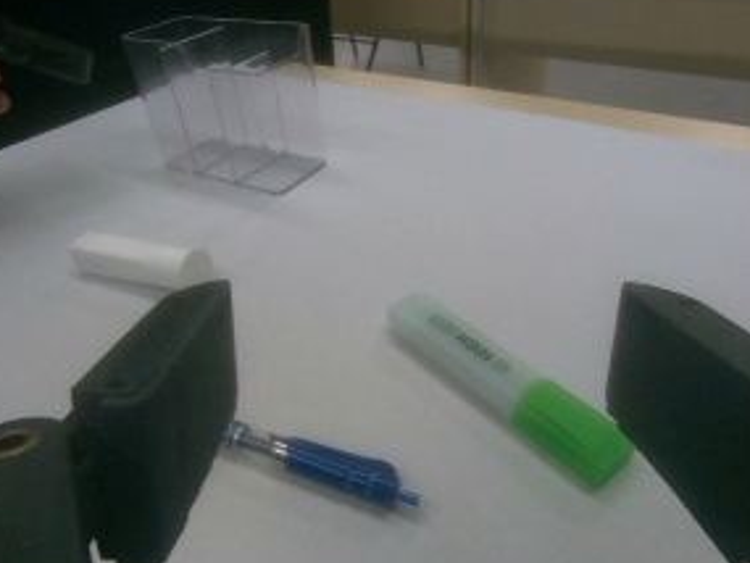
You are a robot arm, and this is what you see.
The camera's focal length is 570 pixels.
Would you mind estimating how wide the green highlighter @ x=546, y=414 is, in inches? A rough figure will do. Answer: 1 in
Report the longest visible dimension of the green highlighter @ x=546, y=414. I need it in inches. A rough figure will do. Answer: 5 in
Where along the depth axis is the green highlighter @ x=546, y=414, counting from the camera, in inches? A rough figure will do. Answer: 8 in
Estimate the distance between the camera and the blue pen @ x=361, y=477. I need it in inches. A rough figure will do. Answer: 8 in
